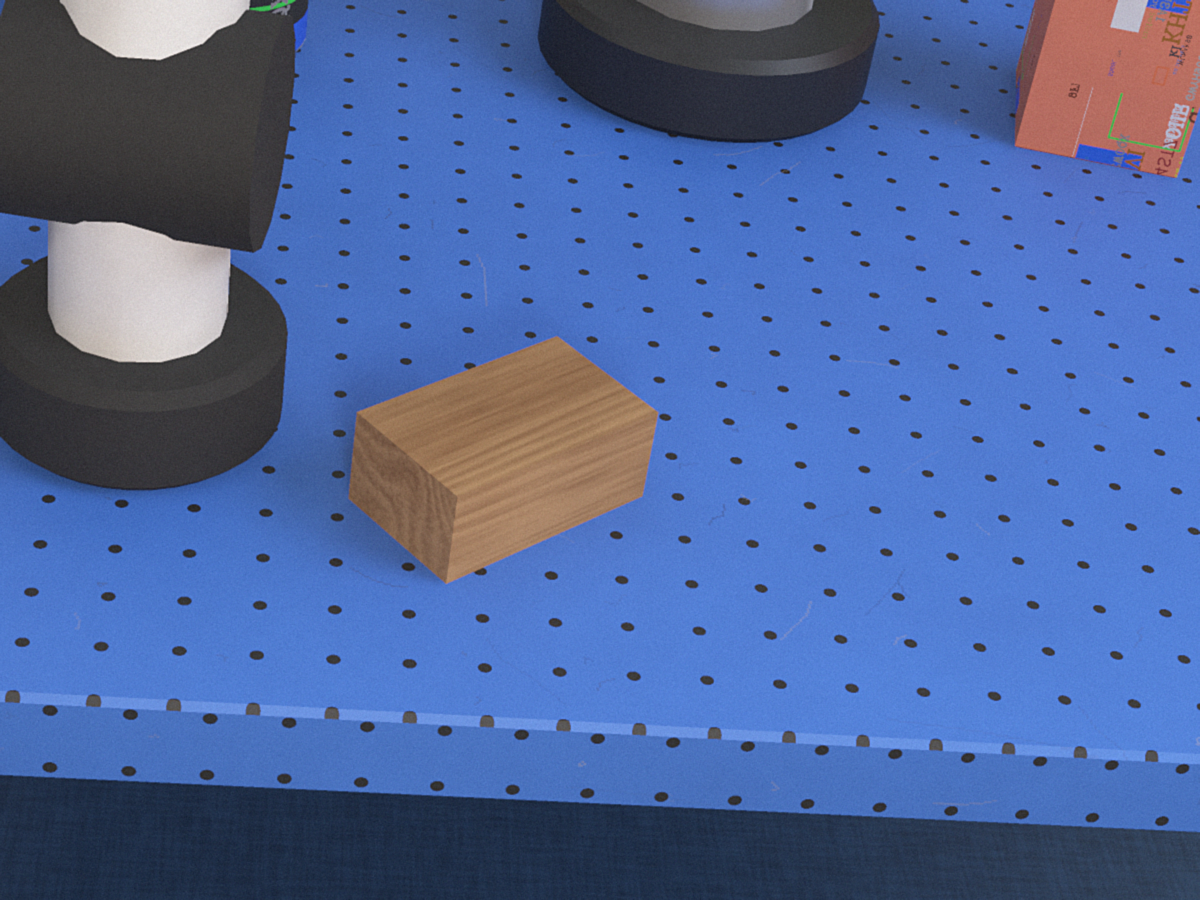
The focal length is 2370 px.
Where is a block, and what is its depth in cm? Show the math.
Position in the image: (500, 457)
Endpoints: (366, 513), (634, 394)
Span in the image = √((634 − 366)² + (513 − 394)²) = 293 px
Real span ≈ 8.6 cm
Depth = focal length × real span ÷ span in the image = 2370 × 8.6 ÷ 293 = 69.6 cm
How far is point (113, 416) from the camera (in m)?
0.66
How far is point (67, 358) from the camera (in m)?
0.67
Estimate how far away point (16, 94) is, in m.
0.62
